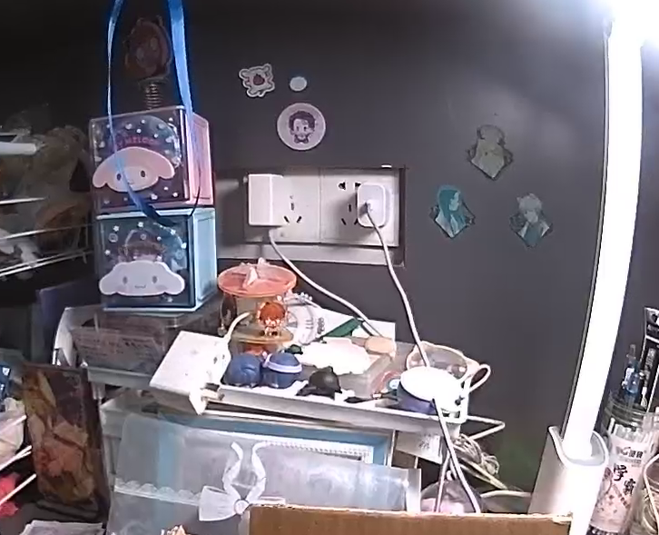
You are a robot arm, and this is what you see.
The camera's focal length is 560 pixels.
what depth is the spot at (572, 85) at -> 0.515 meters
Say whether the spot at (654, 255) is located less than 1 meter from the camera that shot this. Write 1 for yes and 0 for no. -> 1
what is distance between the spot at (439, 32) and the spot at (54, 474) -> 0.596 meters
Measure the spot at (540, 159) to the spot at (572, 85), straight line. -> 0.088 meters
How far does the camera sit from the spot at (439, 32)? -> 0.534 meters
So how far away from us is the spot at (514, 123) in this picture? -> 0.533 meters
What's the depth to the spot at (230, 302)? -> 0.486 meters
